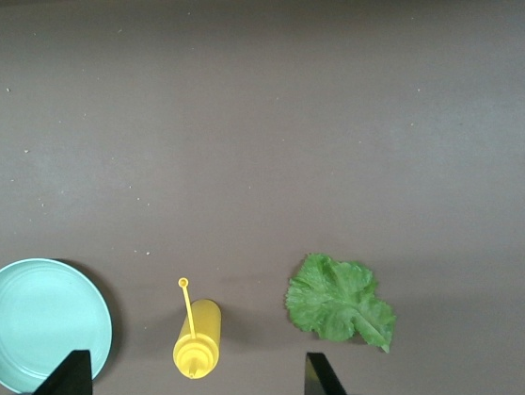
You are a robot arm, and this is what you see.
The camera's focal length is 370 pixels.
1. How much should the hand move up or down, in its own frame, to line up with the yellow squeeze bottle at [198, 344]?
Shift 0.081 m down.
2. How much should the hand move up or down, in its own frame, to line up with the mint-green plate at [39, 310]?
Move the gripper 0.100 m down.
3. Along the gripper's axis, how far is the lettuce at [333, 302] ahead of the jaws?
Looks like 0.322 m.
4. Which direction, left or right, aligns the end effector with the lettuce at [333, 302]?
I'd say right.
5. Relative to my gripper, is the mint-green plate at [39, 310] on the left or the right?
Left.
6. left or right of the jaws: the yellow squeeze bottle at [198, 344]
Left!
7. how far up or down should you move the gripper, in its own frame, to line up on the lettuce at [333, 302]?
You'd move 0.079 m down.
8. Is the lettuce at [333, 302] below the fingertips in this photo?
No.
